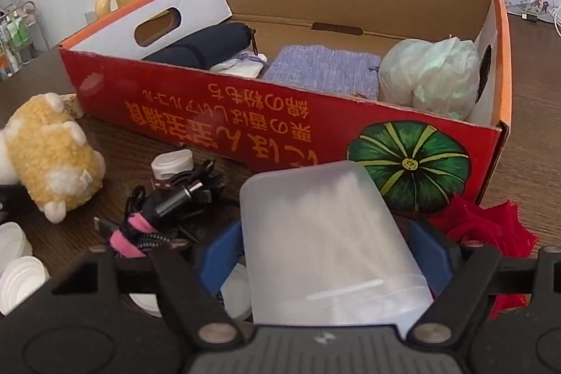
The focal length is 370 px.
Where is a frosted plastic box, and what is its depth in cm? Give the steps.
Pixel: (326, 237)
Endpoints: (246, 264), (406, 244)
Size in the image = √((406 − 246)² + (264 − 244)²) = 161 px
Physical size ≈ 5.4 cm
Depth = focal length × physical size ÷ size in the image = 370 × 5.4 ÷ 161 = 12.4 cm
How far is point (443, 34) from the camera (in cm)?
34.3
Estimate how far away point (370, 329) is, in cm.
5.7
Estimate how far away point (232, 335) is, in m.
0.06
